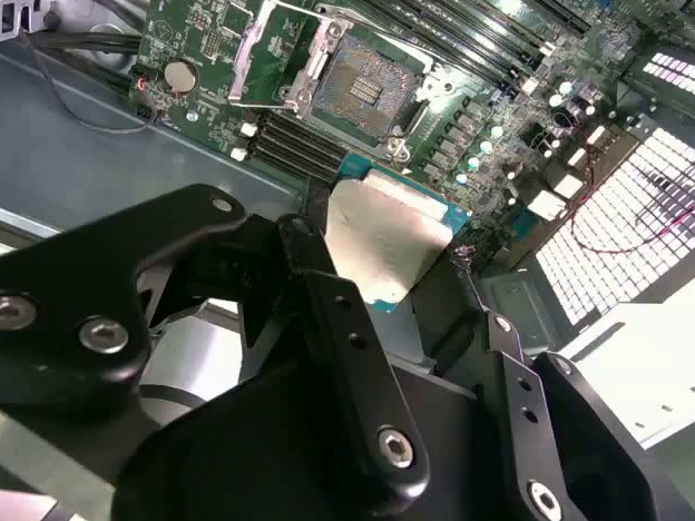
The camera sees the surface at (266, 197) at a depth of 0.32 metres.
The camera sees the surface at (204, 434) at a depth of 0.06 metres.
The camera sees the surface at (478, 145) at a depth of 0.31 metres.
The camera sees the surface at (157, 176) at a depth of 0.27 metres.
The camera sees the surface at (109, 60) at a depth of 0.30 metres.
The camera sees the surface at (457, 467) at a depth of 0.07 metres.
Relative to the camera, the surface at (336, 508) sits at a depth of 0.06 metres.
